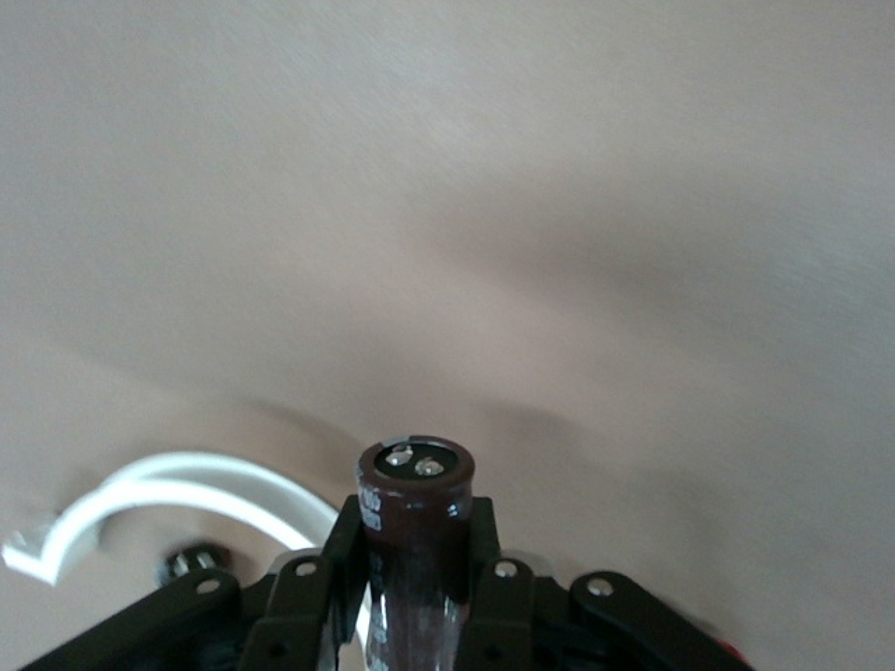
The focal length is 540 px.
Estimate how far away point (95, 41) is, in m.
0.18
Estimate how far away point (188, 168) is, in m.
0.19
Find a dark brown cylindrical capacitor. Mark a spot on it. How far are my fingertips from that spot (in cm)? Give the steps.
Where the fingertips would meet: pixel (417, 546), depth ≈ 16.4 cm
Dark brown cylindrical capacitor: pixel (414, 478), depth ≈ 13.0 cm
Forward = object depth - fingertip depth = 13.0 - 16.4 = -3.4 cm
Right of the fingertips ≈ 0.1 cm
Down from the fingertips ≈ -2.9 cm
Distance = sqrt(forward^2 + right^2 + down^2) = sqrt((-3.4)^2 + 0.1^2 + (-2.9)^2) = 4.5 cm
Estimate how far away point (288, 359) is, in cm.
20.7
